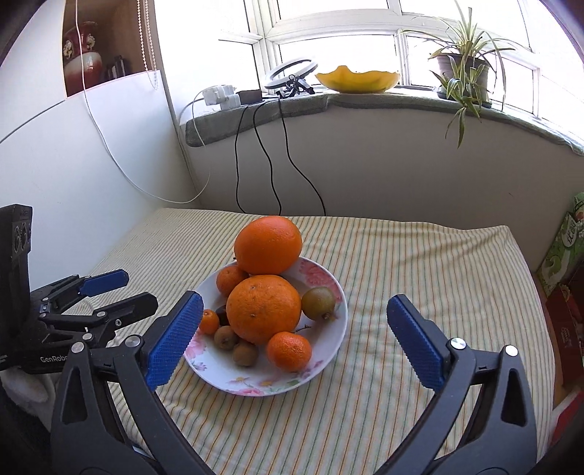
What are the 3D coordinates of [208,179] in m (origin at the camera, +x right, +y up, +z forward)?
(-0.235, 0.141, 0.586)

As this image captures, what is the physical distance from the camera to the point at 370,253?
0.974 ft

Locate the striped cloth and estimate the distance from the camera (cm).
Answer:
[419, 263], 26.5 cm

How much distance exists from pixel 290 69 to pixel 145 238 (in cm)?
87.1

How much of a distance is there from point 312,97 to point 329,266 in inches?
13.57

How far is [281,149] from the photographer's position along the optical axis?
1.594 feet

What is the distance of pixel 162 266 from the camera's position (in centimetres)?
34.8

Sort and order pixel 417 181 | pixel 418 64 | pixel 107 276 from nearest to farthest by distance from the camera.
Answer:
1. pixel 107 276
2. pixel 417 181
3. pixel 418 64

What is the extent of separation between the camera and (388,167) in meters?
0.438

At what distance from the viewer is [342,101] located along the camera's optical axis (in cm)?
39.0

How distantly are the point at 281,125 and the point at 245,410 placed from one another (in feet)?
1.627

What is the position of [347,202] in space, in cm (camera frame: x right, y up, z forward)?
(12.9, 6.6, 52.8)

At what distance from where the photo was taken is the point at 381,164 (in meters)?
0.439

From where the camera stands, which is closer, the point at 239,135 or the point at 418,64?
the point at 239,135

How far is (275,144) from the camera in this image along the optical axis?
0.482m

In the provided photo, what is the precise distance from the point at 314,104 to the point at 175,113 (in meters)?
0.428

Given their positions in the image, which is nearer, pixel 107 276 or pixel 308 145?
pixel 107 276

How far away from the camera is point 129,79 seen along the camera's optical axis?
14.52 inches
